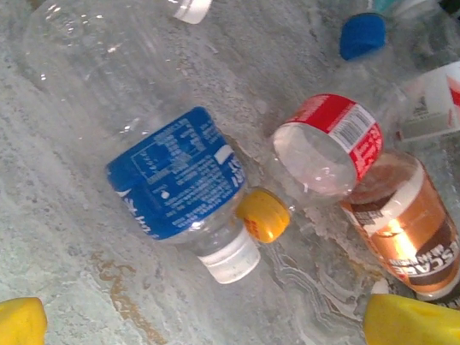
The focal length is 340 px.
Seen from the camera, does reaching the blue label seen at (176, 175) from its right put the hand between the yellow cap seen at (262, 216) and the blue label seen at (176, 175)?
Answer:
yes
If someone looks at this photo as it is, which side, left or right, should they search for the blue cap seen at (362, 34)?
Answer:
right
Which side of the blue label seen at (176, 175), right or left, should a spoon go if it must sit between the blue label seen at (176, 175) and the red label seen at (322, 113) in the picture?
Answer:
right
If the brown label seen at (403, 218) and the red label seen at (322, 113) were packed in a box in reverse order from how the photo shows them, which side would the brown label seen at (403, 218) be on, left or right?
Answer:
left
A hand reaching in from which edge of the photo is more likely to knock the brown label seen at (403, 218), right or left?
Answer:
right
